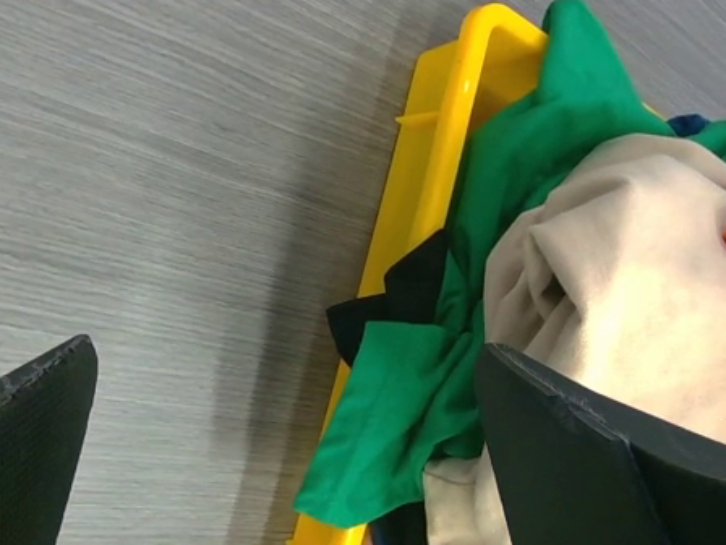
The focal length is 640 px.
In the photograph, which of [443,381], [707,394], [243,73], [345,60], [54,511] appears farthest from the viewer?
[345,60]

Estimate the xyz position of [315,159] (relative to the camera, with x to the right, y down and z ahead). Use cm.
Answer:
(-2.7, -6.2, 34.8)

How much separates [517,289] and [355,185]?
0.442ft

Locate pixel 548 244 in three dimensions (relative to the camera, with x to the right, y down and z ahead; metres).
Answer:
(0.062, -0.010, 0.219)

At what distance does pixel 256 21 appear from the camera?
31.9 cm

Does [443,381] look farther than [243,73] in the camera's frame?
No

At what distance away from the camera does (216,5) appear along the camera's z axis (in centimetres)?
30.5

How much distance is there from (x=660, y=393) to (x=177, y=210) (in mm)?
219

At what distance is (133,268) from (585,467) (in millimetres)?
246

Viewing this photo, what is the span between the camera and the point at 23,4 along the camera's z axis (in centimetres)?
25.4

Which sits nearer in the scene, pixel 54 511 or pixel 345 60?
pixel 54 511

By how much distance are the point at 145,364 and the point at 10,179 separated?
106 mm

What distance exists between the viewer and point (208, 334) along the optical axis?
1.056 feet

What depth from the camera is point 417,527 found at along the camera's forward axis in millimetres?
323

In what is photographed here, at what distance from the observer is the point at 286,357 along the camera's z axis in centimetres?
35.1

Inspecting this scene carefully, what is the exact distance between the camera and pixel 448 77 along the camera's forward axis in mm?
340

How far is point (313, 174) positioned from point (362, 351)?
0.12 metres

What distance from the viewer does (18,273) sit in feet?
0.87

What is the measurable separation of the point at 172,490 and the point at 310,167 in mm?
185

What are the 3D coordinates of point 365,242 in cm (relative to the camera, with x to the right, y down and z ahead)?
(0.1, -1.8, 37.5)

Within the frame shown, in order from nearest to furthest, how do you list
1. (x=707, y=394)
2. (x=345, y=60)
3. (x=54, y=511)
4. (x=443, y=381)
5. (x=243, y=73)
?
(x=54, y=511), (x=707, y=394), (x=443, y=381), (x=243, y=73), (x=345, y=60)

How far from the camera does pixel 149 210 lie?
0.30 metres

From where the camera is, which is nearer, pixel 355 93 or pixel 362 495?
pixel 362 495
